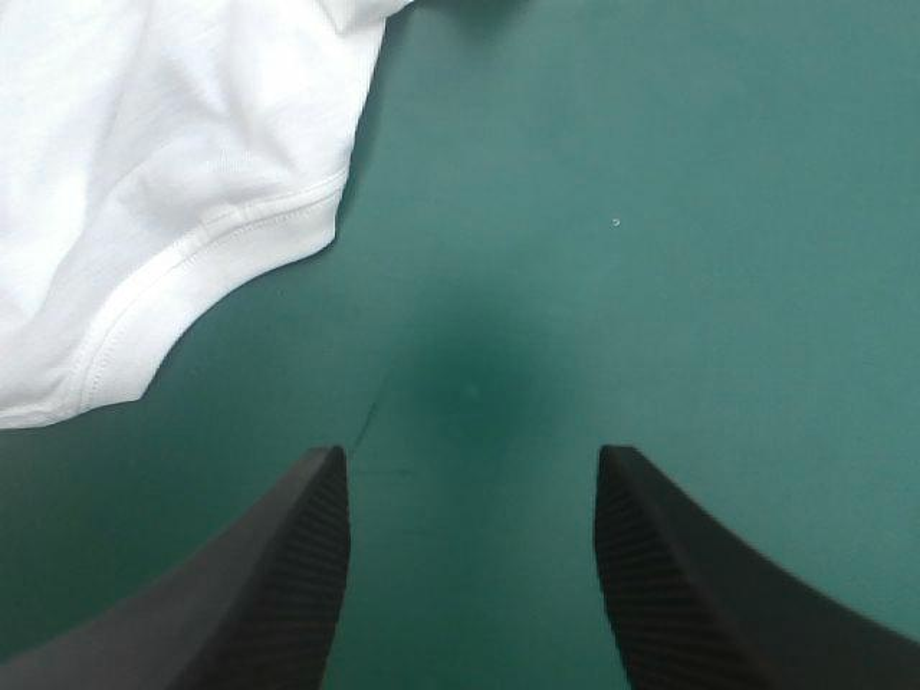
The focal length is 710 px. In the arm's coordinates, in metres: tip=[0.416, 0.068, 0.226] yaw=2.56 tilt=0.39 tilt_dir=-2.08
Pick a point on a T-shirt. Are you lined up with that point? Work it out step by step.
T-shirt: pixel (144, 189)
Going straight down, the gripper lands at: (472, 408)
Gap right in the picture ≈ -0.115 m
Gap up in the picture ≈ 0.076 m
Picture right, in the arm's axes = (cos(yaw), sin(yaw)) = (cos(2.56), sin(2.56)) = (-0.836, 0.549)
Picture up, in the arm's axes = (-sin(yaw), cos(yaw)) = (-0.549, -0.836)
Move = gap right × picture right + gap up × picture up = -0.115 × (-0.836, 0.549) + 0.076 × (-0.549, -0.836) = (0.054, -0.127) m
New position = tip + move = (0.416, 0.068) + (0.054, -0.127) = (0.470, -0.059) m
Length of the move = √(0.054² + (-0.127)²) = 0.138 m
Lined up (within 0.02 m)? 0.138 ≥ 0.02, so no
